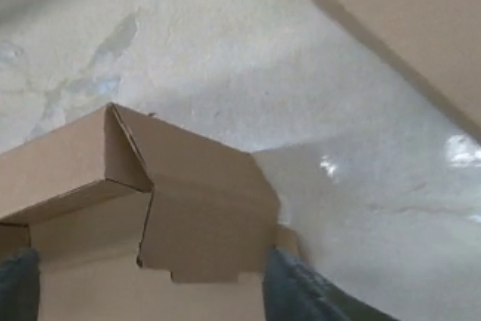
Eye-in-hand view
How far the fingers are from the box at (147,219) in centimetres? Format: JSON
=> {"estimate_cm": 1.7}
